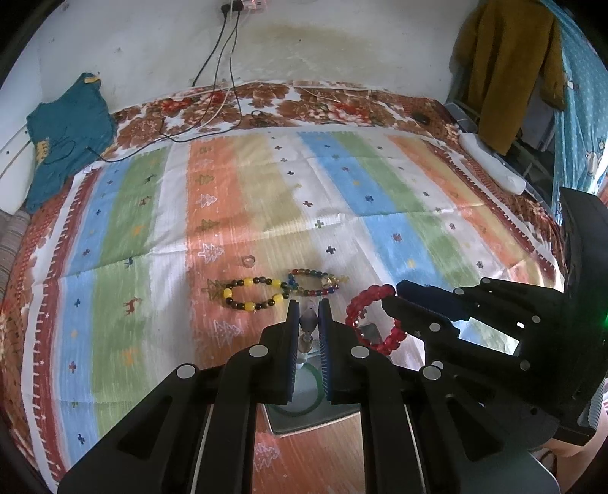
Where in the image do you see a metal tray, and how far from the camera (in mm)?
(304, 418), 220 mm

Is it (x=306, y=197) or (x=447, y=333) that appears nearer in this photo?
(x=447, y=333)

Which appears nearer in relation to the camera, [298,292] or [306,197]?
[298,292]

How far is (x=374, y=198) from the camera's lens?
1.597 feet

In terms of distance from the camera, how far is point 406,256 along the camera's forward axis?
1.309ft

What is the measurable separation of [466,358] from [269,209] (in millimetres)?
386

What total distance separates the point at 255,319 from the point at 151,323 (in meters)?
0.150

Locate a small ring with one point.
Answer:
[247, 261]

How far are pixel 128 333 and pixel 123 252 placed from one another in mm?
153

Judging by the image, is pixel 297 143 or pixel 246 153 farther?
pixel 297 143

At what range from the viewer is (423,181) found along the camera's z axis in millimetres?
586

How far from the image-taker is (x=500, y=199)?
635mm

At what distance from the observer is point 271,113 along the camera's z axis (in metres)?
0.697

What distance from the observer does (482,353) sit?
86mm

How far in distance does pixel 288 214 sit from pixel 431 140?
79.5 cm

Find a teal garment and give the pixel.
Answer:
(64,129)

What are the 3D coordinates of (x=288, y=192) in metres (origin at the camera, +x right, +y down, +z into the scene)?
(-0.039, -0.117, 0.458)

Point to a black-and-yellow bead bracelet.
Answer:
(253, 292)

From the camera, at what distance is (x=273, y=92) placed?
74.8cm

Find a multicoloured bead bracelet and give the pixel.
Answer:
(314, 283)

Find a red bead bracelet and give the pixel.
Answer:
(374,317)

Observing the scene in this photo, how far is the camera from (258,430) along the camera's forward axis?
0.202m

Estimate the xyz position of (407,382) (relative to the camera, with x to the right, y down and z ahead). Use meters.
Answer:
(0.034, 0.045, 0.065)
